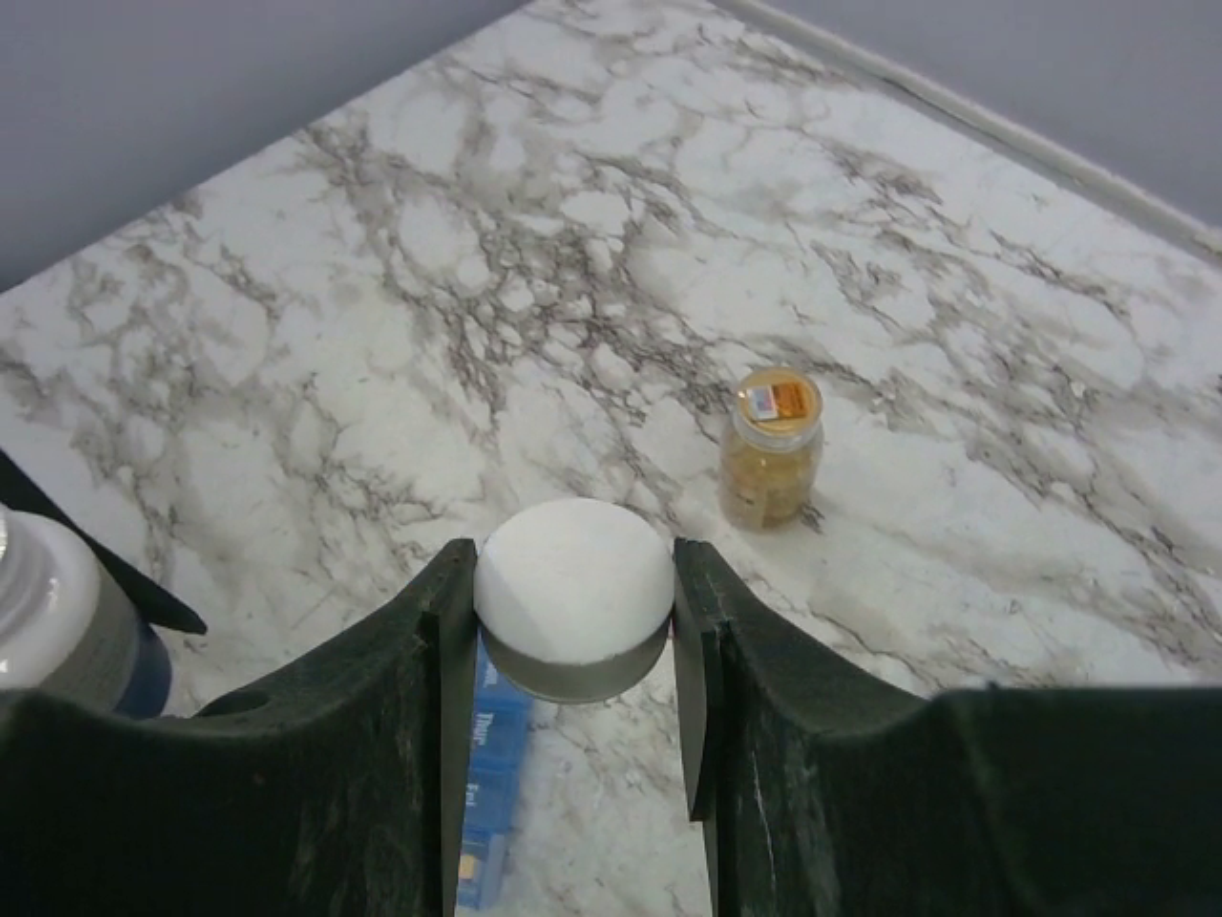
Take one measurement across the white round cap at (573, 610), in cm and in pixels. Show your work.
True span ≈ 3.9 cm
Endpoints: (573, 499), (573, 702)
Span in pixels = 702 - 499 = 203 px
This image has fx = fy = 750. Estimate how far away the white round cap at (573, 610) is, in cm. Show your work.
Depth = focal length * true span / span in pixels = 750 * 3.9 / 203 = 14.4 cm
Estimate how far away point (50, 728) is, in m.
0.034
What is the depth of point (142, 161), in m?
0.608
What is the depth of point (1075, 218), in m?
0.512
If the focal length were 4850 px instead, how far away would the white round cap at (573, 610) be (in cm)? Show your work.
Depth = focal length * true span / span in pixels = 4850 * 3.9 / 203 = 93.2 cm
